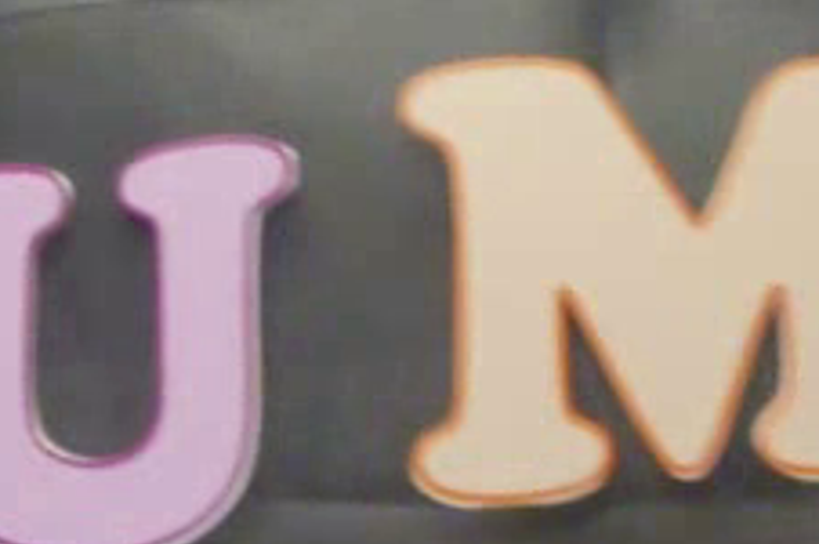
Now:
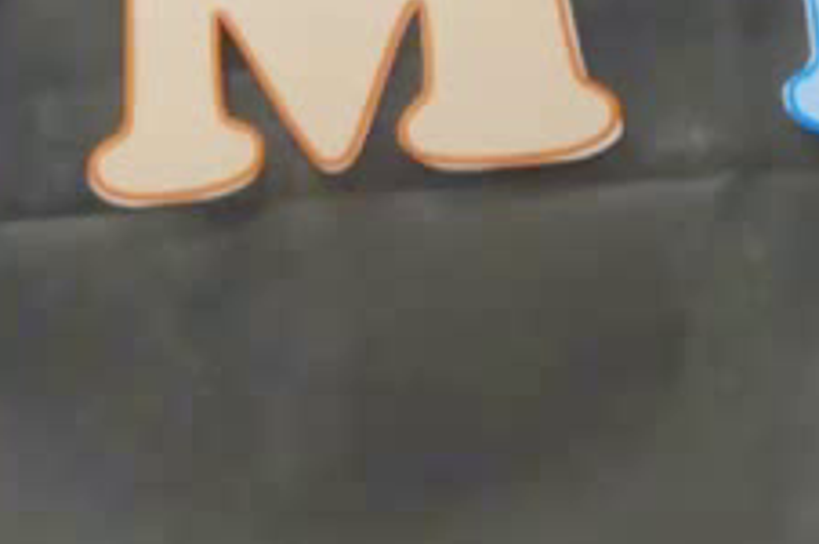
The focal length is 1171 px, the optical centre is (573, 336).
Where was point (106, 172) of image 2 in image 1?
[431, 464]
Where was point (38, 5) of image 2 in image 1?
[340, 253]
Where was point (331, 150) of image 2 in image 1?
[685, 456]
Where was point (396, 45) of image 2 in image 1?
[756, 339]
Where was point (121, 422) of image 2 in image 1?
out of view
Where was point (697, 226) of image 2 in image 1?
out of view
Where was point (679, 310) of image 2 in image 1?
out of view
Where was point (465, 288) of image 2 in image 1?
out of view
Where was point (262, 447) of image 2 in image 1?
out of view
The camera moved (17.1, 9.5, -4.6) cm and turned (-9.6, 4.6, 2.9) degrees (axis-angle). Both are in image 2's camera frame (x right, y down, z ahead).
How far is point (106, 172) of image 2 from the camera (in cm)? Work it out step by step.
In image 1: (431, 464)
Lens distortion: too large to triangulate
Depth ≈ 73.6 cm
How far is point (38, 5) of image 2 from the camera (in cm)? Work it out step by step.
In image 1: (340, 253)
Lens distortion: too large to triangulate
Depth ≈ 74.9 cm
